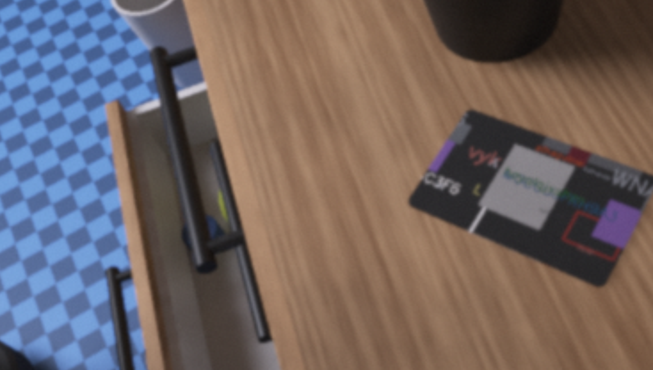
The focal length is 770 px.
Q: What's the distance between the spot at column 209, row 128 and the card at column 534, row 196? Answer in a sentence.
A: Taking depth into account, the spot at column 209, row 128 and the card at column 534, row 196 are 46.8 cm apart.
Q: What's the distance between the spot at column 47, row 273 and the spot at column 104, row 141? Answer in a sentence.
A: Taking depth into account, the spot at column 47, row 273 and the spot at column 104, row 141 are 14.5 cm apart.
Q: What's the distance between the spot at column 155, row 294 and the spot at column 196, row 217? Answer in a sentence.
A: Taking depth into account, the spot at column 155, row 294 and the spot at column 196, row 217 are 19.6 cm apart.
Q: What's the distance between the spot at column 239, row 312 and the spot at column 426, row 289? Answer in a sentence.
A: Taking depth into account, the spot at column 239, row 312 and the spot at column 426, row 289 are 35.9 cm apart.
